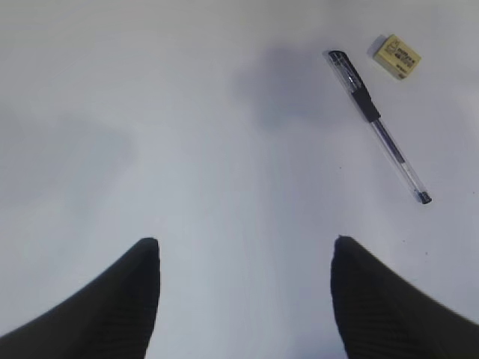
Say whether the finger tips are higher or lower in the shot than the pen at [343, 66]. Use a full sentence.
In the shot, the finger tips appear lower than the pen at [343, 66].
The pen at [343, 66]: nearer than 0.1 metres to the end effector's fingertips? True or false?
False
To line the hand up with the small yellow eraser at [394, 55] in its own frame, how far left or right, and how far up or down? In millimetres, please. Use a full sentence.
To center the small yellow eraser at [394, 55] on the tool axis, the gripper moves 124 millimetres to the right and 49 millimetres up.
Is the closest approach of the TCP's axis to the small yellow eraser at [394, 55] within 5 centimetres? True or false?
False
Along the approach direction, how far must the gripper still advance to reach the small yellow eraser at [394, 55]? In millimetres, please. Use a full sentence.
The approach-axis offset between the TCP and the small yellow eraser at [394, 55] is 219 millimetres.
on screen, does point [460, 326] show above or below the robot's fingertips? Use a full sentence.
In the picture, point [460, 326] is below the robot's fingertips.
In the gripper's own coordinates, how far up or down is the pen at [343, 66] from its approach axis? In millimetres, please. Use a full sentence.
The up/down offset of the pen at [343, 66] from the tool axis, in the gripper frame, is 40 millimetres up.
